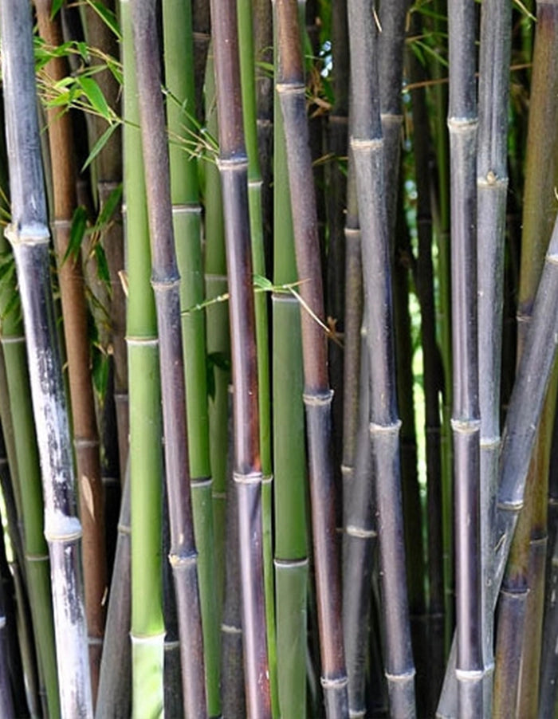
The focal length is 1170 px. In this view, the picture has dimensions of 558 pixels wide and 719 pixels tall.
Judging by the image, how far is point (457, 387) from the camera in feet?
2.85

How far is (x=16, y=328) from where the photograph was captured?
1.09 meters

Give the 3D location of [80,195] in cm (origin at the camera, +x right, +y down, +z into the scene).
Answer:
(-20, -16, 116)

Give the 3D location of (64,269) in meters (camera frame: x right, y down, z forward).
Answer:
(-0.19, -0.08, 1.04)

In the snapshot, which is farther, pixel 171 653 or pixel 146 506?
pixel 171 653

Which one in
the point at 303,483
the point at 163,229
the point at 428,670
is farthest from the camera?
the point at 428,670

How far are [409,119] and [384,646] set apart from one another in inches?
28.6

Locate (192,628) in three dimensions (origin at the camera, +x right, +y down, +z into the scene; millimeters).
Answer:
(-64, 199, 866)

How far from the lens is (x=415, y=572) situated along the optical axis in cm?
137

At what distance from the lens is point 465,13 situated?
2.63 feet

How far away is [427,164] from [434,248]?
0.57m

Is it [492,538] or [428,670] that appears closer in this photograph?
[492,538]

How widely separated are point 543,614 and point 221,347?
0.39 metres

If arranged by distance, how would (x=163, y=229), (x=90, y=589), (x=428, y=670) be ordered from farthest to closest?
(x=428, y=670) > (x=90, y=589) > (x=163, y=229)

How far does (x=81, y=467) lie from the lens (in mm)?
1103

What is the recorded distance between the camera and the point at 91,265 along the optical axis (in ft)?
3.59

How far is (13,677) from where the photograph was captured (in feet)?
4.43

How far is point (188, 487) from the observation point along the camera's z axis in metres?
0.83

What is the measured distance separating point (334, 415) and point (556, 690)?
0.34 m

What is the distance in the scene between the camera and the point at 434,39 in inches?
46.3

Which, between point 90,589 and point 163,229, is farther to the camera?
point 90,589

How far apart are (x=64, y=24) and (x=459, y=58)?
0.44m

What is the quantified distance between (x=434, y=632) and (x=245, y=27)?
80cm
